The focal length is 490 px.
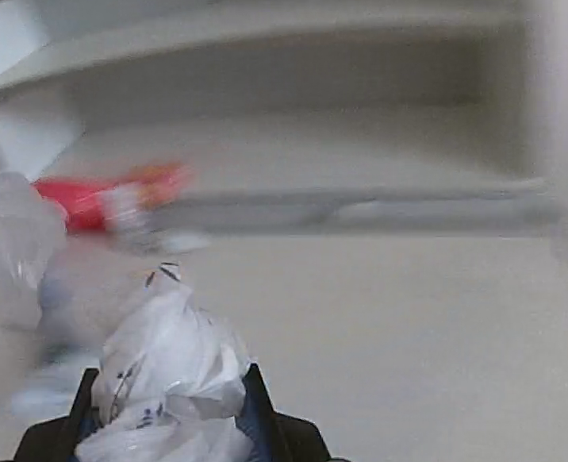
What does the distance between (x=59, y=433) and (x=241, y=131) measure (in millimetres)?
423

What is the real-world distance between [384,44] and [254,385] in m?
0.41

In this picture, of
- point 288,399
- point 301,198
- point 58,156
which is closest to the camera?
point 288,399

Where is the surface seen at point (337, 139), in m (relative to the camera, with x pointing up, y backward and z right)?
(0.082, -0.436, 0.050)

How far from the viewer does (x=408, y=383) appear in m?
0.23

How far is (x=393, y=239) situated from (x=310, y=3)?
20.5cm

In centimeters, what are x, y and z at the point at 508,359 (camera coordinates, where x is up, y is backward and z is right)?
(-6.3, -23.1, 12.1)

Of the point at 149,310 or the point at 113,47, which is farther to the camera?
the point at 113,47

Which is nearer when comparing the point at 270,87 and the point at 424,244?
the point at 424,244

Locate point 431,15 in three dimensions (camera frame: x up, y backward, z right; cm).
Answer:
(14.5, -30.0, 10.6)

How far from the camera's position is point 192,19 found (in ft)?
1.31

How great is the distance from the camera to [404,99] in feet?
1.57

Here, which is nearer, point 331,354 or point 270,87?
point 331,354

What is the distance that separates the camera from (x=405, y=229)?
32.5 centimetres

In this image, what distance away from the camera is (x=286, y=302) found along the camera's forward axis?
0.29 m

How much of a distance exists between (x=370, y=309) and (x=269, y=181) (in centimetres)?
16.2

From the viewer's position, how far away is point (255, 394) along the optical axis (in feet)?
0.34

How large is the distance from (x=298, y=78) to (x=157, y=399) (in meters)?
0.43

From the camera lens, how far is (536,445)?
0.626 feet

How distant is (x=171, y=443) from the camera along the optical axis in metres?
0.09

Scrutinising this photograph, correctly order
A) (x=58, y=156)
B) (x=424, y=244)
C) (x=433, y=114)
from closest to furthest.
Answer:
(x=424, y=244) < (x=433, y=114) < (x=58, y=156)

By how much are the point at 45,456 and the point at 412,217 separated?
0.30 metres

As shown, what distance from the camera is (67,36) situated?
479 millimetres
